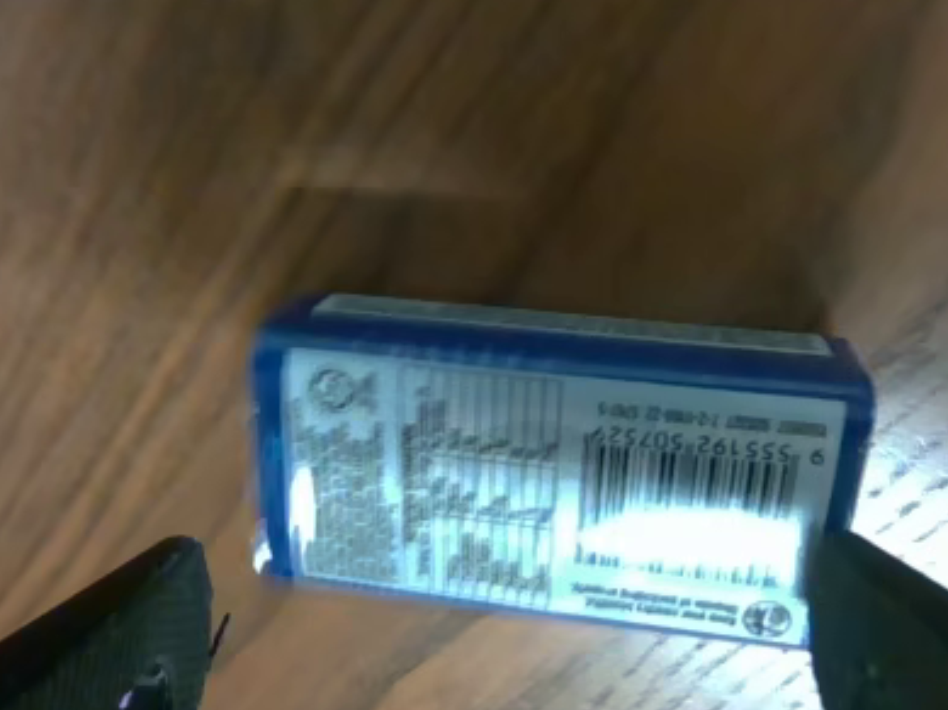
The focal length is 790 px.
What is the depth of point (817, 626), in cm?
8.9
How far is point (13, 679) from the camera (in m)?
0.063
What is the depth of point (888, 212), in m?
0.102
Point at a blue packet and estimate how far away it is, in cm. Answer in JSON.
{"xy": [548, 463], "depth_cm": 9.8}
